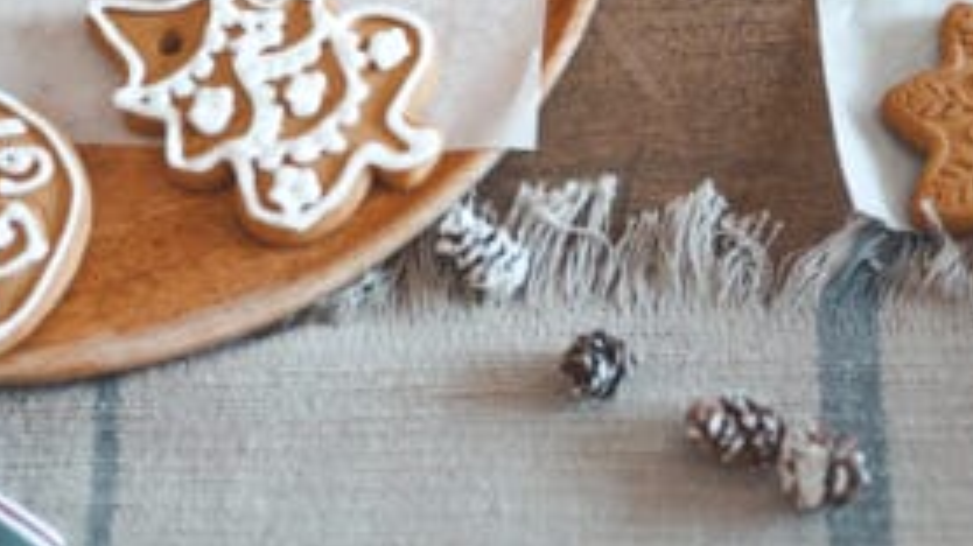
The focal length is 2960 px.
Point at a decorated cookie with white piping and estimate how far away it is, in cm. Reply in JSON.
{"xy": [278, 99], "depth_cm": 76.8}
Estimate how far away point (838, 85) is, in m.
0.78
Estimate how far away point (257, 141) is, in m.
0.76
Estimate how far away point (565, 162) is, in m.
0.77
